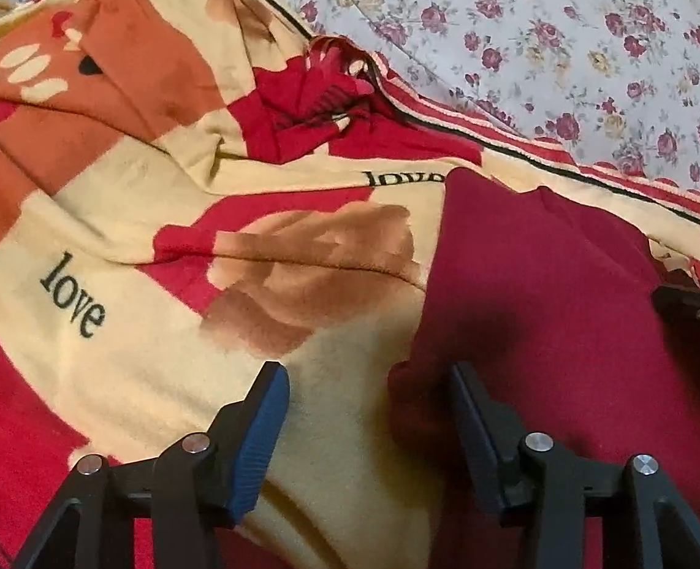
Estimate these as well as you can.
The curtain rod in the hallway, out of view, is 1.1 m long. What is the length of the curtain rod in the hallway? 1.1 m
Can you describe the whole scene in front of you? A blanket in cream, red and orange-brown, with printed lettering, is spread out in loose folds. A plain dark red piece of cloth lies on it at the right, and a pale flowered fabric is behind. Black gripper fingers reach in from the bottom edge.
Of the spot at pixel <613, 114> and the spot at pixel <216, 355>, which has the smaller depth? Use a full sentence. Of the spot at pixel <613, 114> and the spot at pixel <216, 355>, nearest the camera position is the spot at pixel <216, 355>.
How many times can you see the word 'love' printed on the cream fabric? Two times
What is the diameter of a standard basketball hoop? 18 inches (about 46 cm)
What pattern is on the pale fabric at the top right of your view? It has a floral pattern of pink and red flowers with some yellowish ones.
